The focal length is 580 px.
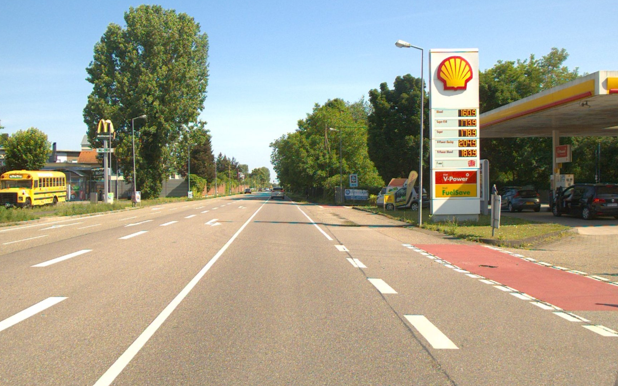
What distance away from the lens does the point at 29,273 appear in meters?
9.95

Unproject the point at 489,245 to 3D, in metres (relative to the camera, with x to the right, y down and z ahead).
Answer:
(5.11, 1.41, 16.32)

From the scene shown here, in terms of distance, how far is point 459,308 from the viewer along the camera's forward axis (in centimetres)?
744

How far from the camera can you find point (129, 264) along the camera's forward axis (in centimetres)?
1121

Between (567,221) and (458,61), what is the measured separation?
8146mm

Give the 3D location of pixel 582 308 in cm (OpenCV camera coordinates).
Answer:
(356, 144, 751)

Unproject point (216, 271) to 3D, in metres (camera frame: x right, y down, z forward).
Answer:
(-1.65, 1.34, 10.26)

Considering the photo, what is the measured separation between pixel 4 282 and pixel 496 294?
296 inches

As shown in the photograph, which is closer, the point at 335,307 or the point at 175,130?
the point at 335,307

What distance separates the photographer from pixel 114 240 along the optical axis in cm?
1606

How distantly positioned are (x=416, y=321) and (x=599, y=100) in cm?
2071

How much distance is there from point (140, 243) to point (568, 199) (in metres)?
21.7

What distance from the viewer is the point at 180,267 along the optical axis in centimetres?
1088

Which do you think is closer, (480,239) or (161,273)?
(161,273)

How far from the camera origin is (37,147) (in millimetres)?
48122

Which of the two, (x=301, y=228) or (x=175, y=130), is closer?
(x=301, y=228)

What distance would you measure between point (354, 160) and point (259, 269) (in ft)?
203

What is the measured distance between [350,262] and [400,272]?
1.50 metres

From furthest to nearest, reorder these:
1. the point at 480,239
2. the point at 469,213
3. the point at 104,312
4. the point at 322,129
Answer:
the point at 322,129
the point at 469,213
the point at 480,239
the point at 104,312

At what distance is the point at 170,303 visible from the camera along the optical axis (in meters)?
7.45

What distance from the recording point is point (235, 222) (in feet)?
81.9

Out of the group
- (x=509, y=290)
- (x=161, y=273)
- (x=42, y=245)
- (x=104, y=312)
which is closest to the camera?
(x=104, y=312)

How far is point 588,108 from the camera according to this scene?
2612cm
